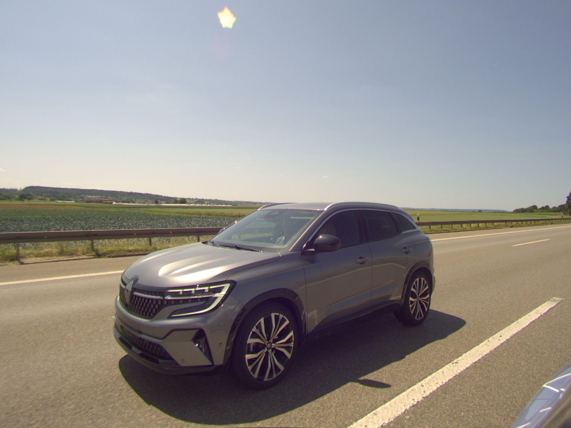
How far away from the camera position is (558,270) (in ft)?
31.1

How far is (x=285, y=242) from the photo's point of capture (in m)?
4.12

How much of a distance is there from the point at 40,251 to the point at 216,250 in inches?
398

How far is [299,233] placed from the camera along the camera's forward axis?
5456 millimetres

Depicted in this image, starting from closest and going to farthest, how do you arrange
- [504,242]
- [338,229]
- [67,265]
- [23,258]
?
[338,229] → [67,265] → [23,258] → [504,242]

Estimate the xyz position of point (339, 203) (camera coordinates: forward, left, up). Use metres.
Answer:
(4.62, -0.69, 0.13)

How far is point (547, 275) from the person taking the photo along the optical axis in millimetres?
8648

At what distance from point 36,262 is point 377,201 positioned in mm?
9984

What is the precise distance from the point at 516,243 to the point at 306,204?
1633 centimetres

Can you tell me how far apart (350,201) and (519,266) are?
752cm

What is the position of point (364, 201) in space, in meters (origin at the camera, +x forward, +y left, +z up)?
(4.49, -0.98, 0.15)

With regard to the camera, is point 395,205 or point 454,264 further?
point 454,264

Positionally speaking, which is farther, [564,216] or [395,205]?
[564,216]

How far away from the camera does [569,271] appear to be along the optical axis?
9270 millimetres

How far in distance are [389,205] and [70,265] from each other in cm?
869

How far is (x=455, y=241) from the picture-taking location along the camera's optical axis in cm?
1786

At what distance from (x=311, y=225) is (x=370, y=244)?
127 cm

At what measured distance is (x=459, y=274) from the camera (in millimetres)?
8710

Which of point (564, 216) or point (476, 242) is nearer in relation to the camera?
point (476, 242)

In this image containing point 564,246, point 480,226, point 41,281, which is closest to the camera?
point 41,281

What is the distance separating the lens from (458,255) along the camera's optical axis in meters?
12.2

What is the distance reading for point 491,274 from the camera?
8744mm

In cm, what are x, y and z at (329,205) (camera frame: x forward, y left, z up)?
(461, -57, 10)
